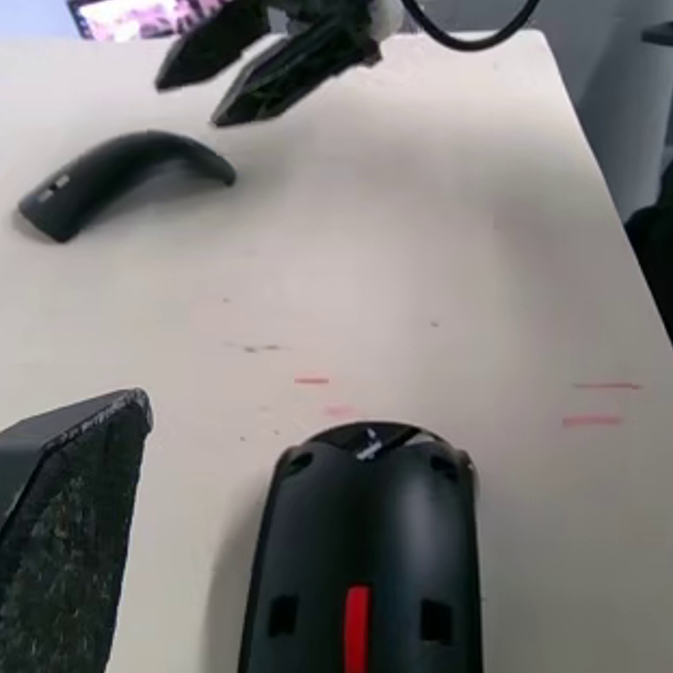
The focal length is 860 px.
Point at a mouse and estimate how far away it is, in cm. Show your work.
Pixel: (59, 208)
Edge pixels: (21, 213), (207, 149)
Apparent size = √((207 − 21)² + (213 − 149)²) = 197 px
True size ≈ 9.7 cm
Depth = focal length × true size / apparent size = 860 × 9.7 / 197 = 42.3 cm
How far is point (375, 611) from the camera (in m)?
0.195
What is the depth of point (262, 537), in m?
0.221
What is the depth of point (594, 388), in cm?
29.4
